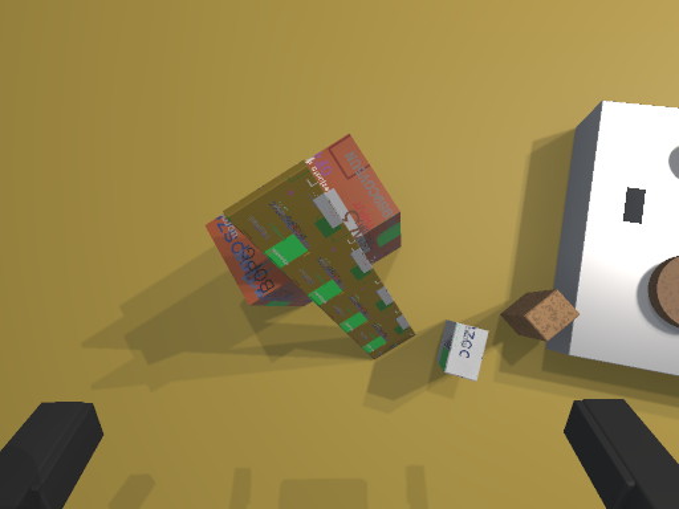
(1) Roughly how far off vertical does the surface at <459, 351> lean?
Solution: 90°.
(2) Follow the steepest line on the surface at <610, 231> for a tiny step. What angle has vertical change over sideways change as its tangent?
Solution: 0°.
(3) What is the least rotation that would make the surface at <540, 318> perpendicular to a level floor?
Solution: 89°.
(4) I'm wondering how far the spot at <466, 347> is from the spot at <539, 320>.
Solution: 5 centimetres.
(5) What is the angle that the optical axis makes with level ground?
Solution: 79°.
